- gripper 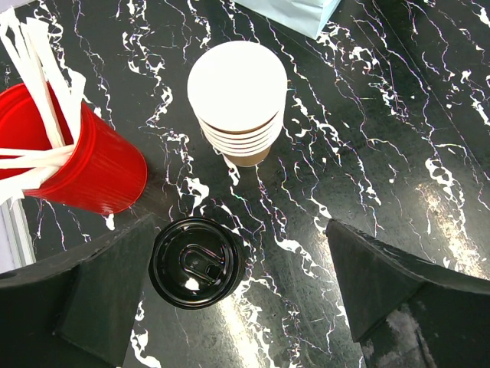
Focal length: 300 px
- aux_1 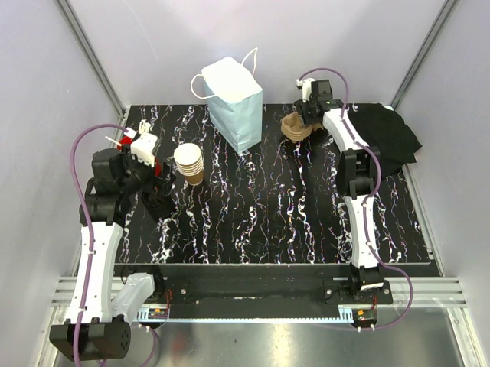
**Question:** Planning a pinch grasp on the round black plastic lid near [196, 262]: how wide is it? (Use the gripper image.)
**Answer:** about 89 millimetres

